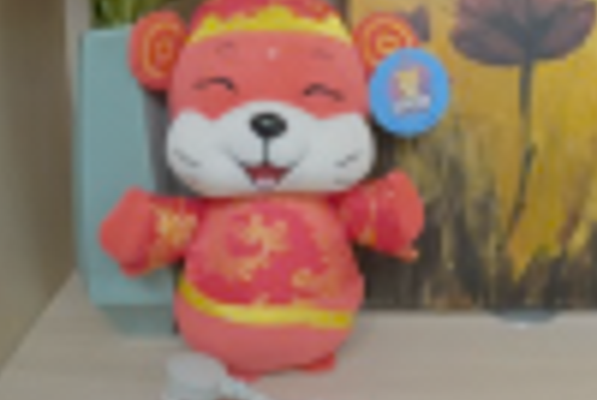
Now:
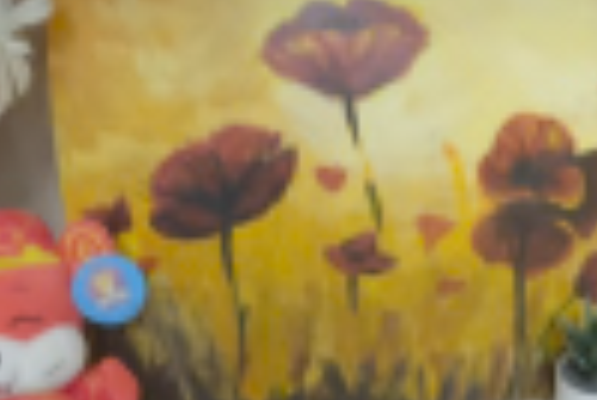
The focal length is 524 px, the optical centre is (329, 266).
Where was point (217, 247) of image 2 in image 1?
[517, 79]
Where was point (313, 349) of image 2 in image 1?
[586, 207]
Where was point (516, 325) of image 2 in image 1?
out of view
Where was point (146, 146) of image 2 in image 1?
out of view
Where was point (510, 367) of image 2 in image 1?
out of view
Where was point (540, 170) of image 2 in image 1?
out of view
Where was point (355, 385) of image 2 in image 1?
out of view
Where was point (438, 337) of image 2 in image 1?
out of view
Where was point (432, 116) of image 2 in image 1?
out of view
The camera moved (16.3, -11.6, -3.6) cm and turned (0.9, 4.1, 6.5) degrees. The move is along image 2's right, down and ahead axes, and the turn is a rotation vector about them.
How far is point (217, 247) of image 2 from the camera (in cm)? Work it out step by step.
In image 1: (517, 79)
Lens distortion: too large to triangulate
Estimated depth: about 35.7 cm
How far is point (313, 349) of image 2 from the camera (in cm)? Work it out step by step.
In image 1: (586, 207)
Lens distortion: too large to triangulate
Estimated depth: about 38.6 cm
